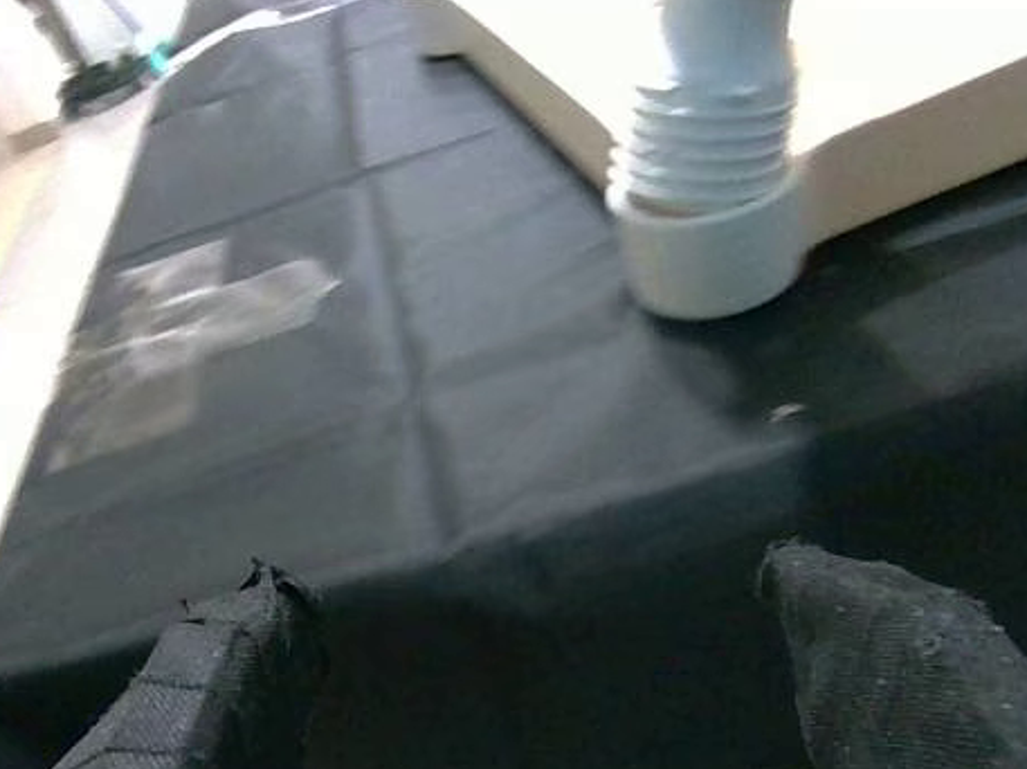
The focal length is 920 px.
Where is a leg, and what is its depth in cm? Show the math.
Pixel: (713, 165)
Edge pixels: (615, 148), (790, 144)
Apparent span = sqrt((790 - 615)^2 + (148 - 144)^2) = 175 px
Actual span ≈ 5.0 cm
Distance from the camera = focal length * actual span / apparent span = 920 * 5.0 / 175 = 26.3 cm
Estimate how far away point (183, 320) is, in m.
0.394
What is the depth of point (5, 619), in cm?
27.7
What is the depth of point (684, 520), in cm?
24.8
